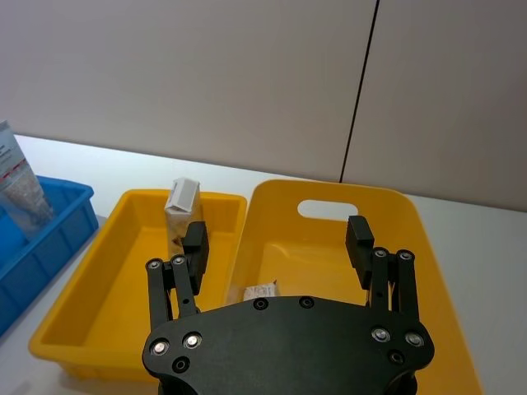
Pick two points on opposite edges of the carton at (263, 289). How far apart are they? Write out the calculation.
Real span ≈ 3.6 cm
Edges: (244, 293), (276, 288)
Span in the image = √((276 - 244)² + (293 - 288)²) = 32 px
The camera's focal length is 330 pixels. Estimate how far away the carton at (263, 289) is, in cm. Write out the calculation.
Depth = focal length · real span / span in the image = 330 · 3.6 / 32 = 37.1 cm
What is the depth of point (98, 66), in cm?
58.5
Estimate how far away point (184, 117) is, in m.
0.616
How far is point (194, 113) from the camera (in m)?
0.605
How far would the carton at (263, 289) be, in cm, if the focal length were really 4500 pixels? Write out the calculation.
Depth = focal length · real span / span in the image = 4500 · 3.6 / 32 = 506.2 cm
